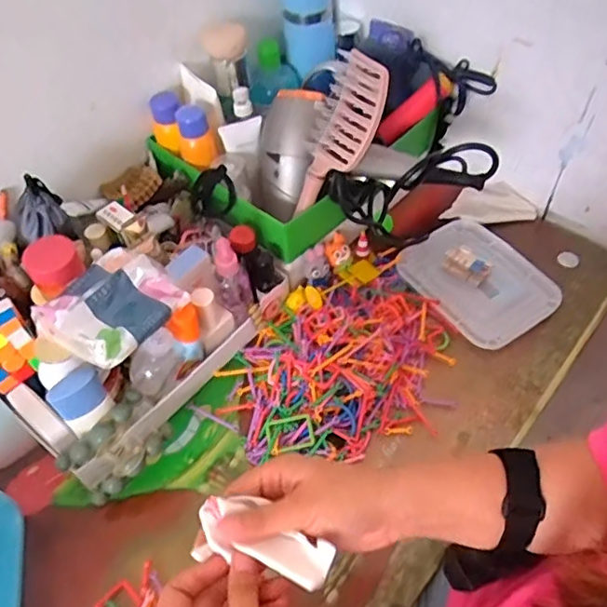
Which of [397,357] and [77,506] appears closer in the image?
[77,506]

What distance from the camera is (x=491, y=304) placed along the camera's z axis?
25.93 inches

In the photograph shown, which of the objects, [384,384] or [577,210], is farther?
[577,210]

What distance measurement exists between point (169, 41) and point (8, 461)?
19.40 inches

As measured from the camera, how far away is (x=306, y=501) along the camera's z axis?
37.9 cm

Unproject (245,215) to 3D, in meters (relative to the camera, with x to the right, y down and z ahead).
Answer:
(-0.065, -0.098, 0.644)

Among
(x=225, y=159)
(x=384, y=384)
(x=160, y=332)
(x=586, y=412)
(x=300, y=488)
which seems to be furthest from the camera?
(x=586, y=412)

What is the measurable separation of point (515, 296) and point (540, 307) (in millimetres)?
30

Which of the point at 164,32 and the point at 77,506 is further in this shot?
the point at 164,32

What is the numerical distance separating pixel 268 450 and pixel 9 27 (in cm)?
45.6

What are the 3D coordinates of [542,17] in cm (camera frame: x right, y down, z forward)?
(23.7, -28.5, 57.7)

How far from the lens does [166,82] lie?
2.216ft

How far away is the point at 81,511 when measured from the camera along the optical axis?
0.56 metres

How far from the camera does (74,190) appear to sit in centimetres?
66.0

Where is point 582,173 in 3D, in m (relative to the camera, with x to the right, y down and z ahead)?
(0.321, -0.150, 0.667)

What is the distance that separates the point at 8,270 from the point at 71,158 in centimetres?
14.8

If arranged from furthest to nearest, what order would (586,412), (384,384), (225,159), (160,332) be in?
(586,412), (225,159), (384,384), (160,332)

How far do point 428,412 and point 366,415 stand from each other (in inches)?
2.48

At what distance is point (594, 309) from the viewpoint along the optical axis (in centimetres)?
66.2

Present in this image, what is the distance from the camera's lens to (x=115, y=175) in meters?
0.69

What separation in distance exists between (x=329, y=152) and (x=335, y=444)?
29.5cm

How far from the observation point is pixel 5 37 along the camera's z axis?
20.61 inches

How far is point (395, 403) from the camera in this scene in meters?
0.60
